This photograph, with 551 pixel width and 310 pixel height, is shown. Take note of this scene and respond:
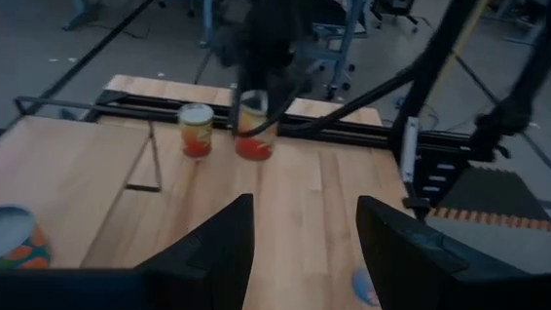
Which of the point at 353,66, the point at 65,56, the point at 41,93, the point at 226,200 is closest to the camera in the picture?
the point at 226,200

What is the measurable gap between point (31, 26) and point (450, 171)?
11.879 ft

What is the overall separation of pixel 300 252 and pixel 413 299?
20.03 inches

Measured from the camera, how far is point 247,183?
66.8 centimetres

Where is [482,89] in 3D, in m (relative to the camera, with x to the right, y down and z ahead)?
(2.123, -0.674, 3.159)

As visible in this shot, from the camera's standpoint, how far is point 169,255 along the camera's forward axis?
64 mm

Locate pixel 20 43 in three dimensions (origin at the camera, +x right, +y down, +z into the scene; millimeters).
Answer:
(-2148, -941, 2696)

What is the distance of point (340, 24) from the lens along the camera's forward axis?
2.515 metres

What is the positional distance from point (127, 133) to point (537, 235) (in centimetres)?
237.2

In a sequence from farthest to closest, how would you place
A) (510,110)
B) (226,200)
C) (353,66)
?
(353,66) > (510,110) > (226,200)

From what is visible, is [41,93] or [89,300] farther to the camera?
[41,93]

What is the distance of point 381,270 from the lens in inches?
3.41

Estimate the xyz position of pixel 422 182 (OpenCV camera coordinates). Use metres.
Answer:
(0.414, 0.078, 0.872)

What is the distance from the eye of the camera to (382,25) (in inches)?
162.14

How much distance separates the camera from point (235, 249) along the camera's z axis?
76 millimetres

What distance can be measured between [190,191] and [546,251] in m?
2.174

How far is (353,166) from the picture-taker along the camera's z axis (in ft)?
2.474

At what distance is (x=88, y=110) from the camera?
29.52 inches

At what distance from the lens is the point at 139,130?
0.521 metres

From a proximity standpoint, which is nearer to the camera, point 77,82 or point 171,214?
point 171,214

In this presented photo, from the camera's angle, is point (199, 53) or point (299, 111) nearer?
point (299, 111)

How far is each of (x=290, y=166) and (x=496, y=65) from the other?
13.385ft

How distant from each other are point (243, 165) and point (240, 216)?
62.5 centimetres
